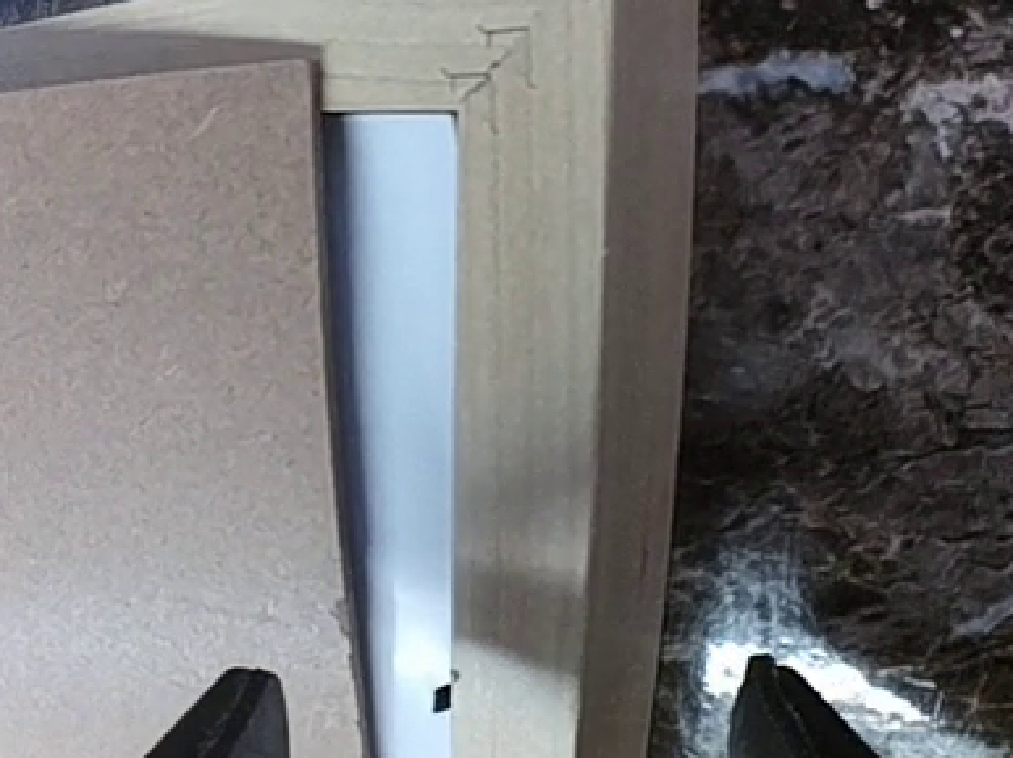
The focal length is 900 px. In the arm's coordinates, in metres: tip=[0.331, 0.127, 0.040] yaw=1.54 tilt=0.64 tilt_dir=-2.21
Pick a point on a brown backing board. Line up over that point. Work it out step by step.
Brown backing board: pixel (14, 460)
Spot straight below the gripper: (532, 693)
Error right in the image ≈ -0.092 m
Error up in the image ≈ 0.014 m
Image right, in the arm's axes = (cos(yaw), sin(yaw)) = (cos(1.54), sin(1.54)) = (0.031, 1.000)
Image up, in the arm's axes = (-sin(yaw), cos(yaw)) = (-1.000, 0.031)
Move = error right × image right + error up × image up = -0.092 × (0.031, 1.000) + 0.014 × (-1.000, 0.031) = (-0.017, -0.092) m
Goal = tip + move = (0.331, 0.127) + (-0.017, -0.092) = (0.314, 0.035) m
Length of the move = √((-0.017)² + (-0.092)²) = 0.094 m
Lined up already (within 0.02 m)? 0.094 ≥ 0.02, so no
